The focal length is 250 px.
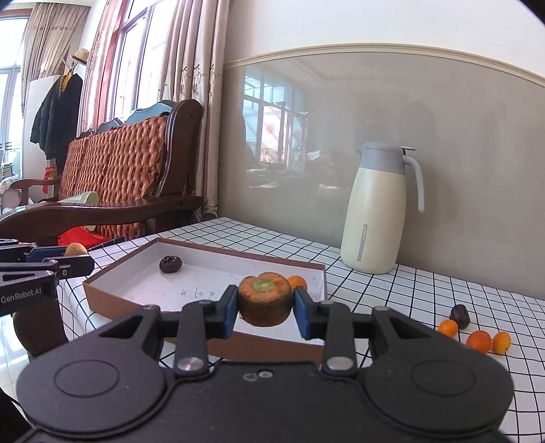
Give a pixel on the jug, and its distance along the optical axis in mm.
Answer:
(375, 211), 475 mm

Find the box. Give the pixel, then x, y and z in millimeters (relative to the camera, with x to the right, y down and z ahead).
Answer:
(119, 290), at (-238, 94, 359)

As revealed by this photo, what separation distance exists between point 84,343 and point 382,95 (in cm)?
69.8

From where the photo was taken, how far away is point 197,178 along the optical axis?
85.6 cm

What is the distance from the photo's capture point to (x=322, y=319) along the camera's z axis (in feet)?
0.320

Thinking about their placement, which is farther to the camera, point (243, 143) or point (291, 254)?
point (243, 143)

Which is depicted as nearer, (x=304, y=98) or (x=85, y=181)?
(x=304, y=98)

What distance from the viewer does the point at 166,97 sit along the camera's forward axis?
863 millimetres

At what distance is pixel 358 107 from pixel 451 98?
0.251m

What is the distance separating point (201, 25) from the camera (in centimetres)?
70.2

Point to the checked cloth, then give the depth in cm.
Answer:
(443, 290), 43.5 cm

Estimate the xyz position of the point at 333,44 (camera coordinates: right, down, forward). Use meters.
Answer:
(0.190, -0.531, 0.560)

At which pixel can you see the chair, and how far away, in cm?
[129,170], 84.3 cm

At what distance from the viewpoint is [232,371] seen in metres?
0.055

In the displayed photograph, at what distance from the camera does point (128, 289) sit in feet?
1.217

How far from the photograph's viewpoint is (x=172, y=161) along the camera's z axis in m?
0.759

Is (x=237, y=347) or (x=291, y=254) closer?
(x=237, y=347)

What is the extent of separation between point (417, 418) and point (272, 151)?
76.5cm

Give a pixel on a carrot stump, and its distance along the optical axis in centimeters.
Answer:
(265, 302), 12.6 centimeters

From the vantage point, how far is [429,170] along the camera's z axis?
50.6 cm

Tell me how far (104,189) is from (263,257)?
91.6 cm

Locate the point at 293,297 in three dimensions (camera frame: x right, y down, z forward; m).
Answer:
(0.014, 0.035, 0.134)
